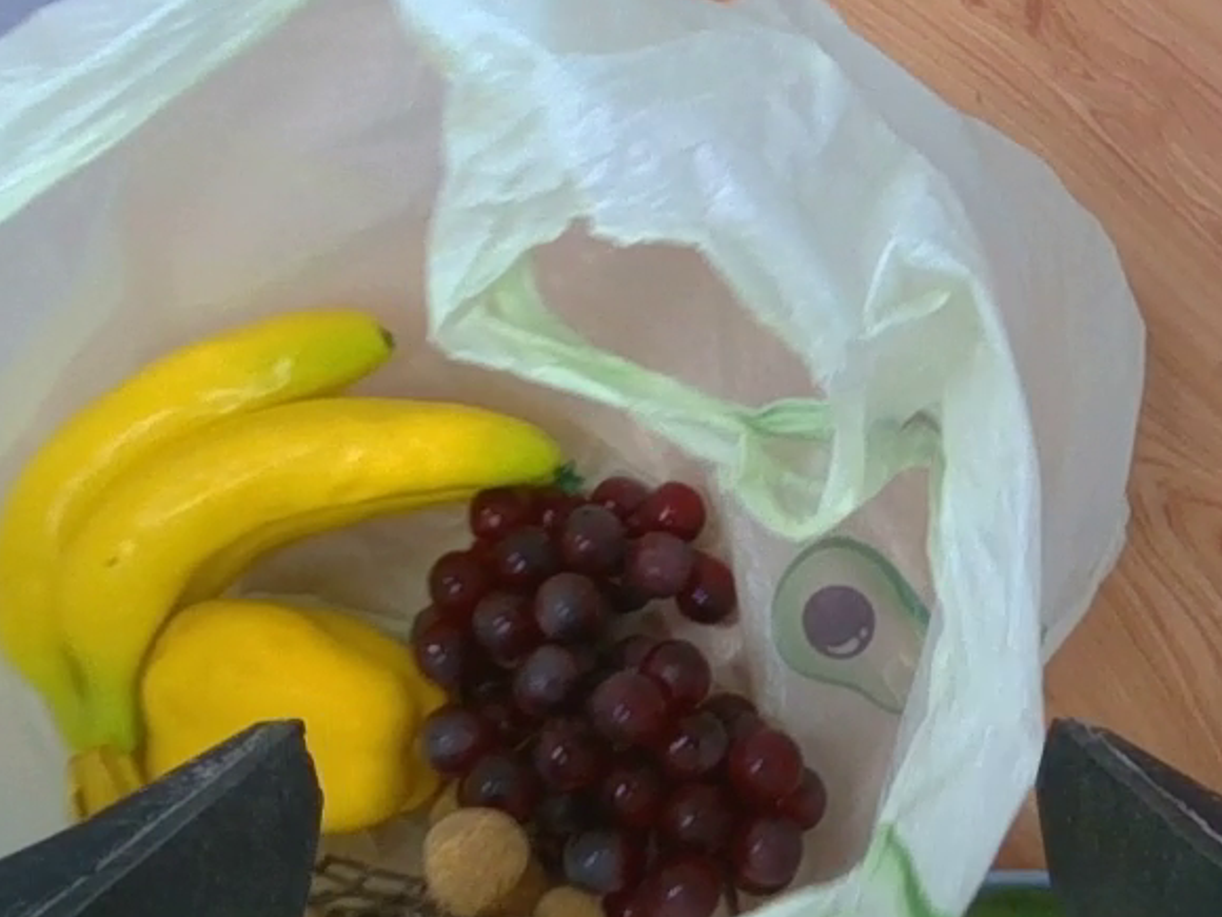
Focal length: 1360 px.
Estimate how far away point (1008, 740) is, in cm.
20.8
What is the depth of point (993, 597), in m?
0.211
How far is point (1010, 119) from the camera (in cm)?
42.8
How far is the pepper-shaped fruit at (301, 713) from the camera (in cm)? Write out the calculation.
Physical size ≈ 8.8 cm
Opposite edges: (146, 666), (414, 747)
Size in the image = √((414 - 146)² + (747 - 666)²) = 280 px
Depth = focal length × physical size / size in the image = 1360 × 8.8 / 280 = 42.7 cm
